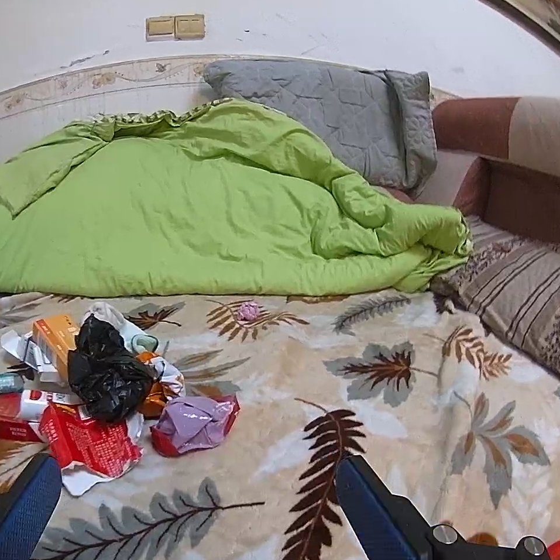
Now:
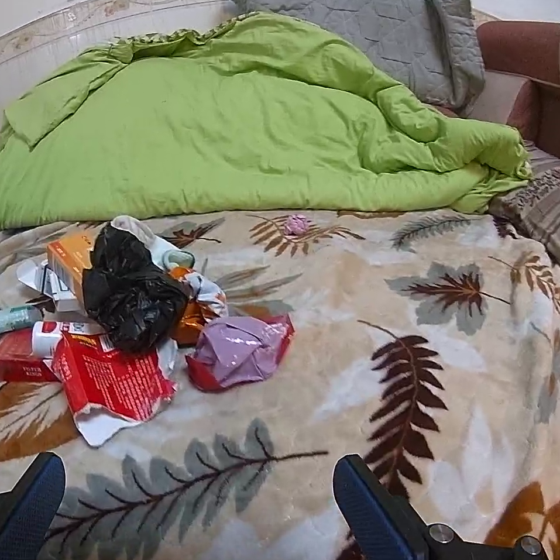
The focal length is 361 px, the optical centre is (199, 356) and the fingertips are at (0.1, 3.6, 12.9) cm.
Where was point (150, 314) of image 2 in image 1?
[123, 392]
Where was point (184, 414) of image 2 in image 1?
[149, 474]
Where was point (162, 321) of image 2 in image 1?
[133, 398]
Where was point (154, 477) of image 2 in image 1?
[125, 521]
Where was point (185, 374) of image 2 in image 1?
[149, 442]
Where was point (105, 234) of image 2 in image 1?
[89, 324]
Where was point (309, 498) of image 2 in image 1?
[248, 537]
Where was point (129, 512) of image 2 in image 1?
[105, 548]
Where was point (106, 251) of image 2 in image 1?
[89, 338]
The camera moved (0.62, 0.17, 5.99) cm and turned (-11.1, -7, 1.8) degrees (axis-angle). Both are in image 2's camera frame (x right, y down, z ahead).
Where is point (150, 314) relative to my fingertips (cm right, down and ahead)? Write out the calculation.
In image 1: (123, 392)
Lens distortion: small
Corrected for the turn = (123, 392) rotated by (11.1, 7, -1.8) degrees = (168, 323)
Parallax in x = 168 - 150 = 18 px
Pixels from centre = 168 - 199 = -31 px
Depth = (focal length · move right - pixels from centre · move ahead) / parallax = (361 · 0.62 - (-31) · 5.99) / 18 = (223.82 - (-185.69)) / 18 = 409.51 / 18 = 22.8 cm
Right of the camera = (x - centre x) · depth / focal length = (150 - 199) · 22.8 / 361 = -3.1 cm
Down from the camera = (y - centre y) · depth / focal length = (314 - 356) · 22.8 / 361 = -2.7 cm
Offset = (right, down, depth) - fingertips = (-3.1, -2.7, 22.8) - (0.1, 3.6, 12.9) = (-3.2, -6.3, 9.9) cm
Between the fingers? no
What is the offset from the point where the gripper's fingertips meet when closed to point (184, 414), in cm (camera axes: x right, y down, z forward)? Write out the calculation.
In image 1: (149, 474)
Lens distortion: too large to triangulate
Depth by eye ≈ 23.5 cm
Right of the camera = (x - centre x) · depth / focal length = (184 - 199) · 23.5 / 361 = -1.0 cm
Down from the camera = (y - centre y) · depth / focal length = (414 - 356) · 23.5 / 361 = 3.8 cm
Offset = (right, down, depth) - fingertips = (-1.0, 3.8, 23.5) - (0.1, 3.6, 12.9) = (-1.1, 0.2, 10.6) cm
Between the fingers? no
